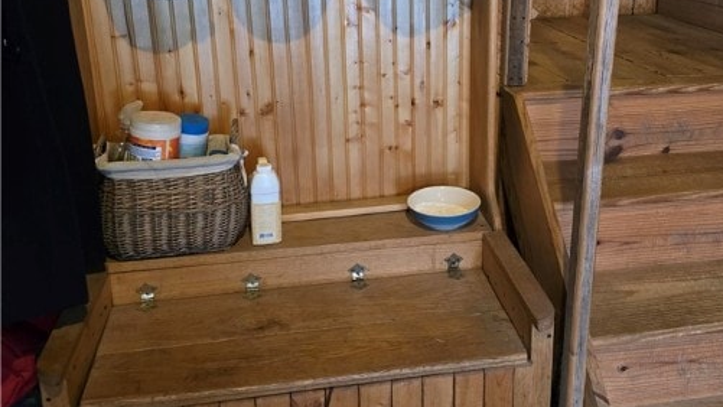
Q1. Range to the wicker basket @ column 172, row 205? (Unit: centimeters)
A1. 195.4 centimeters.

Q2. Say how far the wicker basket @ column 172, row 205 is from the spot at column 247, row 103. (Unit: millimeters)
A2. 317 millimeters.

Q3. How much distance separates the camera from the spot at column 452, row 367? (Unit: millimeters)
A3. 1806 millimeters.

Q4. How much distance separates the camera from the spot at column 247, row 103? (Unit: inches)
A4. 84.5 inches.

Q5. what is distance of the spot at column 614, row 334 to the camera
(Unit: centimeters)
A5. 191.1 centimeters.

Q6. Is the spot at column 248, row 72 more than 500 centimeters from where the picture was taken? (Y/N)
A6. N.

